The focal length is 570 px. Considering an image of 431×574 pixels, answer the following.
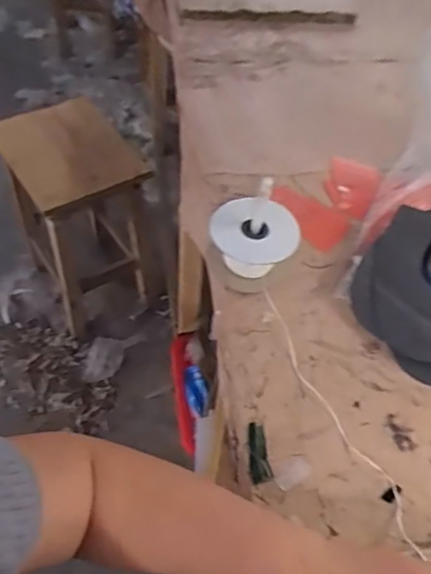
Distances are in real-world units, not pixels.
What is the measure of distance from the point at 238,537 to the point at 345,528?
4.39 inches

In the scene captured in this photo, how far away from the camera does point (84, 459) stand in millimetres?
407

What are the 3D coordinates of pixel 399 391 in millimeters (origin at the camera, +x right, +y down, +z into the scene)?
(175, 100, 535)

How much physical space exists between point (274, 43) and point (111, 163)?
18.90 inches

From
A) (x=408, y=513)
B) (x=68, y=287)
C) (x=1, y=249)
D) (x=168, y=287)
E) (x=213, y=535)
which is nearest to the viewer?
(x=213, y=535)

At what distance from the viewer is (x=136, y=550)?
0.40 metres

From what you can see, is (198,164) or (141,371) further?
(141,371)

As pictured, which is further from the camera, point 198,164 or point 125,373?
point 125,373

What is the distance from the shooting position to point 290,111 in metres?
0.80

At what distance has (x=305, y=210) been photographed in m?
0.70

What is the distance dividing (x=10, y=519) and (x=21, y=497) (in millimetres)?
18

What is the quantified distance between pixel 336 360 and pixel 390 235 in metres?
0.15

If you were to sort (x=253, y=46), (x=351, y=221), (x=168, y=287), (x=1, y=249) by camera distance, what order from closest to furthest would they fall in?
(x=351, y=221) → (x=253, y=46) → (x=168, y=287) → (x=1, y=249)

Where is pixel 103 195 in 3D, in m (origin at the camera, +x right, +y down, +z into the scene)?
(-0.226, -0.184, 1.173)

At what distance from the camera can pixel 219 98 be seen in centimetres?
81.1

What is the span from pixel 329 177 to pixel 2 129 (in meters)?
0.81

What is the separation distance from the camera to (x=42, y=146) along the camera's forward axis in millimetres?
1253

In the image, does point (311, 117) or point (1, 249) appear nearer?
point (311, 117)

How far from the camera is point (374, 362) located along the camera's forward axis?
1.824 ft

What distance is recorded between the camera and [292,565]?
379 millimetres

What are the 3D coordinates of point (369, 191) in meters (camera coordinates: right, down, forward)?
(0.189, -0.117, 0.708)

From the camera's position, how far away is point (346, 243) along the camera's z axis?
65.1 cm

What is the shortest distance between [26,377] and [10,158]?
1.645 ft
